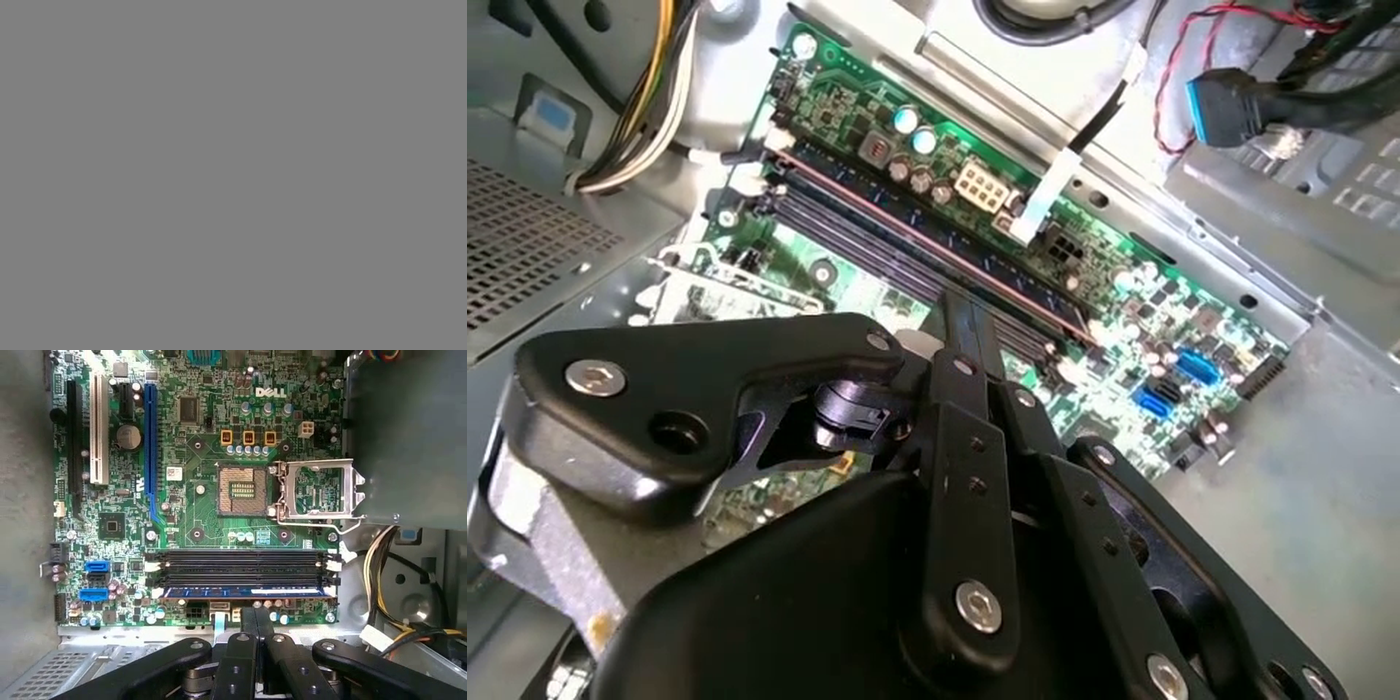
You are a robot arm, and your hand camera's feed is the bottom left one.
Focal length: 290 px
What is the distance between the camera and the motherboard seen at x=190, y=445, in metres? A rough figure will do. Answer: 0.24 metres.
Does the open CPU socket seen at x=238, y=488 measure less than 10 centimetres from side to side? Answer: Yes.
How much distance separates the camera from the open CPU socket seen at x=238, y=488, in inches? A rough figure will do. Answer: 10 inches.
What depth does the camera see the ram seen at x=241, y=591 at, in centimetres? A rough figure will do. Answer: 23 centimetres.
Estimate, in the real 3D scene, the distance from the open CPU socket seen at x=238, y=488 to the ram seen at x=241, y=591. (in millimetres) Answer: 86 millimetres.
